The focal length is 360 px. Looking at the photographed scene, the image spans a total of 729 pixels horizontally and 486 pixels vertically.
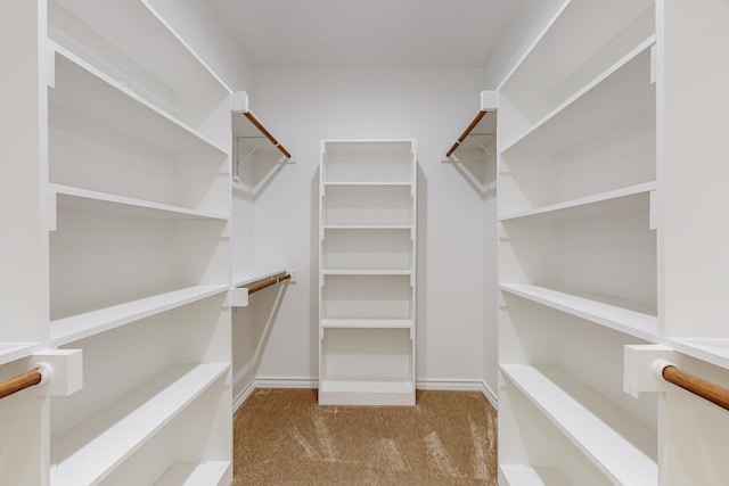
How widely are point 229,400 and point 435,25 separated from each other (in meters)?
2.44

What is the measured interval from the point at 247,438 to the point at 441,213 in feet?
6.51

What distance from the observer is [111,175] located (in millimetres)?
1276

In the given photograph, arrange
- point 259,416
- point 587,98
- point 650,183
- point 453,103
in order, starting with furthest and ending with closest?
point 453,103 > point 259,416 > point 587,98 > point 650,183

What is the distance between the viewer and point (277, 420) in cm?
226

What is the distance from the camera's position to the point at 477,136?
2541mm

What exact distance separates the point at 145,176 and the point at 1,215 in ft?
2.46

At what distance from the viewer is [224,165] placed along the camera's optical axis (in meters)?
1.64

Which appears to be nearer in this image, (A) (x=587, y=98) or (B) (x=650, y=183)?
(B) (x=650, y=183)

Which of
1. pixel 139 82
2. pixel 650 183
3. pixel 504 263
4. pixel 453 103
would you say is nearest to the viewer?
pixel 650 183

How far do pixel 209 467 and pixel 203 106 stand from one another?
1644mm

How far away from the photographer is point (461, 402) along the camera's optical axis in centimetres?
254

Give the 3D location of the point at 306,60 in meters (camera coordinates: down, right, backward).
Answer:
(-1.37, -0.43, -2.69)

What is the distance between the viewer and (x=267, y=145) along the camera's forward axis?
2662 mm

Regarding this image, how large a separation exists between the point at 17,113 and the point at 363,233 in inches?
82.6

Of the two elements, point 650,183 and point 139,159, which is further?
point 139,159

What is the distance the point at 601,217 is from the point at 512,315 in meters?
0.57

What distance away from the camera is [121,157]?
132 cm

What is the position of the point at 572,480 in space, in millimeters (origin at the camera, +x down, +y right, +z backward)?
(1001, 874, -1505)

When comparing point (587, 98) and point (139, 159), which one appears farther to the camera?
point (139, 159)

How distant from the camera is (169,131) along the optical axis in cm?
132

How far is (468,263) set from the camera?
9.06 feet

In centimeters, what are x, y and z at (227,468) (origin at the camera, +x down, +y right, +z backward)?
(102, -62, -163)
